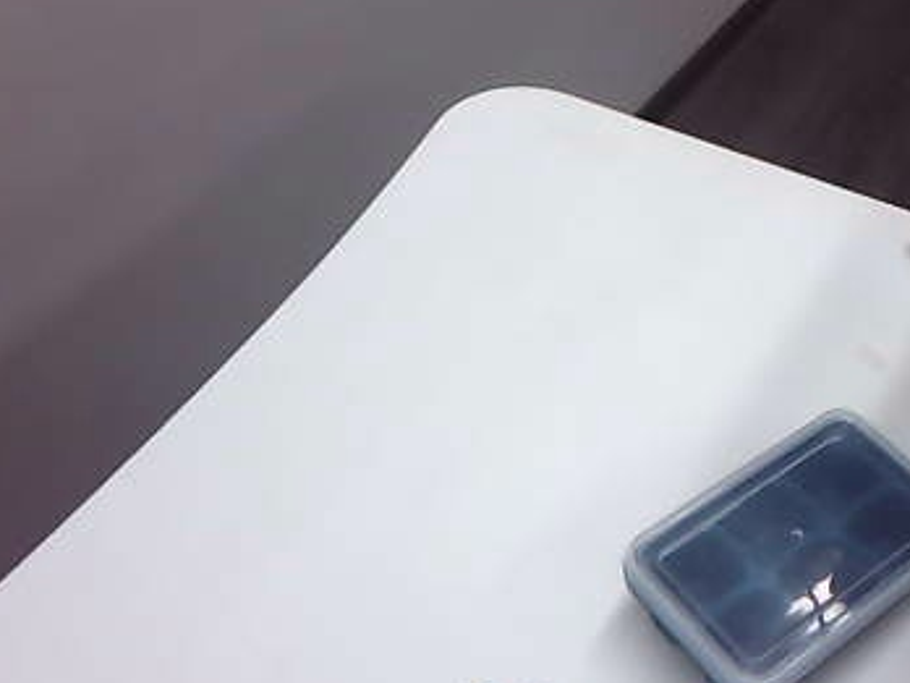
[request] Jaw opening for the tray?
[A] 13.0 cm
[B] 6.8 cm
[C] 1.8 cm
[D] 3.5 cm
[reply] B
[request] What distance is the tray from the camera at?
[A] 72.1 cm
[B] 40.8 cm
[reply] B
